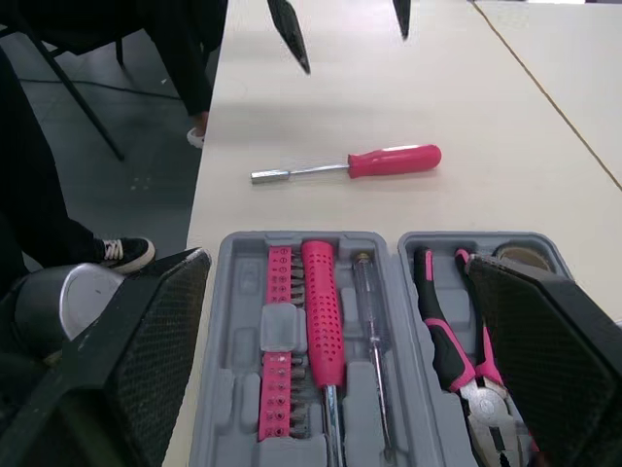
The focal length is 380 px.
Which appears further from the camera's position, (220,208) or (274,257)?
(220,208)

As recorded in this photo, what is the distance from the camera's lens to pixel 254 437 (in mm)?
198

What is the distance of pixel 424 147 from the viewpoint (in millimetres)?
339

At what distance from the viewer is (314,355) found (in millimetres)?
221

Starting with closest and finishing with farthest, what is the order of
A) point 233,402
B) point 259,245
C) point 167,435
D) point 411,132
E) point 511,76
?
1. point 167,435
2. point 233,402
3. point 259,245
4. point 411,132
5. point 511,76

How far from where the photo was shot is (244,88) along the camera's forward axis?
423mm

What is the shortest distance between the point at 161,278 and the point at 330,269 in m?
0.19

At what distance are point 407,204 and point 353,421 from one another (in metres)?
0.18

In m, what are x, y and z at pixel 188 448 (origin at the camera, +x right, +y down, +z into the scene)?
(-0.066, 0.113, 0.200)

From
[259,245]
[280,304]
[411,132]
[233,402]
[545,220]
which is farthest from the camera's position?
[411,132]

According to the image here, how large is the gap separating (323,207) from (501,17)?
509 millimetres

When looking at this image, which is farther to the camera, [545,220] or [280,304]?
[545,220]

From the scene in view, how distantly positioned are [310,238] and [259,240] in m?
0.04

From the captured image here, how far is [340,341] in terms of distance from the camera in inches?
9.03

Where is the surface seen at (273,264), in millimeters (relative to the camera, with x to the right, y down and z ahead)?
(-26, 20, 263)

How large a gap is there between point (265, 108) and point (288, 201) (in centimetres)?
13.7

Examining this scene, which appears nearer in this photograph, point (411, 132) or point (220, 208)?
point (220, 208)

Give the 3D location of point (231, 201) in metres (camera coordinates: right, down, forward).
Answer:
(-0.066, -0.028, 0.314)

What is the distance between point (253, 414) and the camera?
20.1 centimetres

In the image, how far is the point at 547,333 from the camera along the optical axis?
0.225 ft

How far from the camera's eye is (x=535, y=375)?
7.3cm

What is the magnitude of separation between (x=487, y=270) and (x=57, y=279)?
34.5cm

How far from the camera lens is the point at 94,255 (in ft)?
3.30
